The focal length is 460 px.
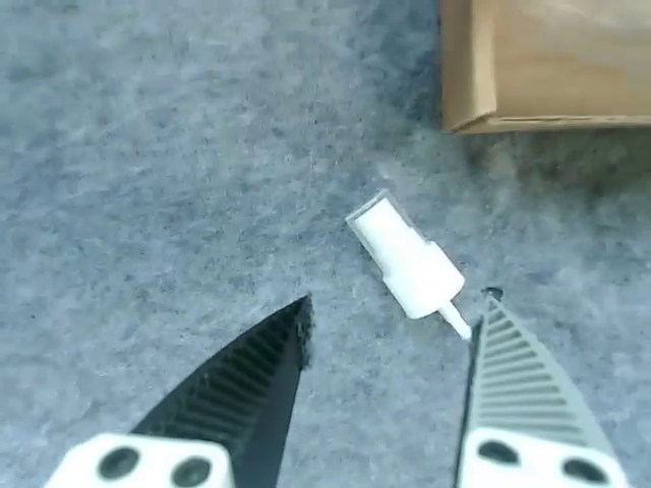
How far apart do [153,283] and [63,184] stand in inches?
1.86

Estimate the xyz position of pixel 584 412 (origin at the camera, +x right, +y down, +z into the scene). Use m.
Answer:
(0.047, 0.030, 0.083)

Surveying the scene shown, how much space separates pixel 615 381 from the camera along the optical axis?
167 mm

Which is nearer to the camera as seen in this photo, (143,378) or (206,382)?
(206,382)

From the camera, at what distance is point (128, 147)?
0.534ft

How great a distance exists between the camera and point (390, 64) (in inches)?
6.10

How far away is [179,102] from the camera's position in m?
0.160

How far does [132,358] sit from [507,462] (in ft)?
0.465

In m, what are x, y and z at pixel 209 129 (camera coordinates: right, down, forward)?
(-0.041, -0.040, 0.161)

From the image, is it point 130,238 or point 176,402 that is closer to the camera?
point 176,402

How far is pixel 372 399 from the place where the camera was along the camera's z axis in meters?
0.171

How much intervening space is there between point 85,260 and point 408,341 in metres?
0.122

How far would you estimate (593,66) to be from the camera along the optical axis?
15.1 centimetres

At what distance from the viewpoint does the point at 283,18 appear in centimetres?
15.5

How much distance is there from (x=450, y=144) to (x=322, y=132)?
0.144 ft

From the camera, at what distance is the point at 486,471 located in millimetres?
70

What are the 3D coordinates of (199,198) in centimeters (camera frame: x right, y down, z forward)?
(-4.5, -1.6, 16.4)

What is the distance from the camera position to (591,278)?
0.532 ft

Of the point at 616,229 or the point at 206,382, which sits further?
the point at 616,229

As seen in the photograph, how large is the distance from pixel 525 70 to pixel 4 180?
0.609ft

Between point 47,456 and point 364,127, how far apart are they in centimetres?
17.6
